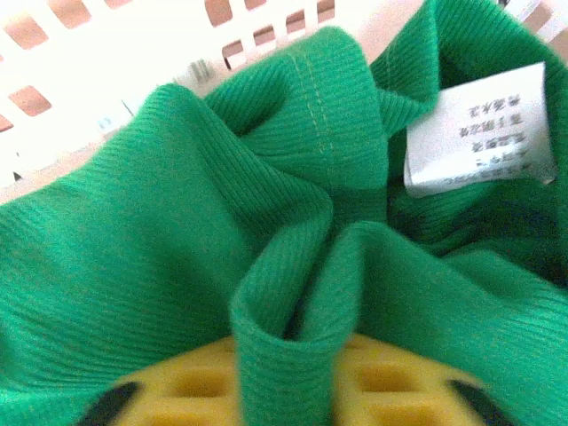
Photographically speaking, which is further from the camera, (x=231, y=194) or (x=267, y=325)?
(x=231, y=194)

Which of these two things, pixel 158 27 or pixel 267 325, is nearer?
pixel 267 325

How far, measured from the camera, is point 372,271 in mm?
77

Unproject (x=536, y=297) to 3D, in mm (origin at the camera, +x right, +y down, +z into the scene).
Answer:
(47, 15, 65)

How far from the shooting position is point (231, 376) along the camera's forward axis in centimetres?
6.8

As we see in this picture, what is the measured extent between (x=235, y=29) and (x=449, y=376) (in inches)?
3.86

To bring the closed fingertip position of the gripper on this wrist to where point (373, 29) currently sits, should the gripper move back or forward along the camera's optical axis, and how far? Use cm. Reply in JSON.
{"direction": "forward", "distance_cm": 2.5}

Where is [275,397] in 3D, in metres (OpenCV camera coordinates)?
(-0.001, 0.028, 0.054)

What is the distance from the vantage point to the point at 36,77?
3.18 inches

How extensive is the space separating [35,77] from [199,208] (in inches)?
1.92

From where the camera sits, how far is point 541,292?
0.07 meters

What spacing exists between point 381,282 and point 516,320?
0.03 meters

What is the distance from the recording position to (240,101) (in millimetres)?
86

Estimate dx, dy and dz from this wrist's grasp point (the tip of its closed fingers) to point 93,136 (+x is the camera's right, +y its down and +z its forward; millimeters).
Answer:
(-59, -59, 12)

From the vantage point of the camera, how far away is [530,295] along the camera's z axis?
6.5 cm

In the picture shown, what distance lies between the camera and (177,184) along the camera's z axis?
0.257 feet

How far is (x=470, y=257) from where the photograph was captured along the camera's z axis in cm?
7.8

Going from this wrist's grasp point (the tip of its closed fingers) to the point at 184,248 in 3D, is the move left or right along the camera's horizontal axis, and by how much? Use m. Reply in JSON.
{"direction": "left", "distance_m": 0.024}

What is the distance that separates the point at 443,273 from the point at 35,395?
90 millimetres

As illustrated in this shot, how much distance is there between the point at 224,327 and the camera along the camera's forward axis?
8.3 centimetres

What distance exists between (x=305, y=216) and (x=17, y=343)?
0.220 feet

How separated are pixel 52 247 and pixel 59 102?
0.04 m

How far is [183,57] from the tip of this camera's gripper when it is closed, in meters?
0.08

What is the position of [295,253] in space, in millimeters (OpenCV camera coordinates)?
(2, 8, 73)
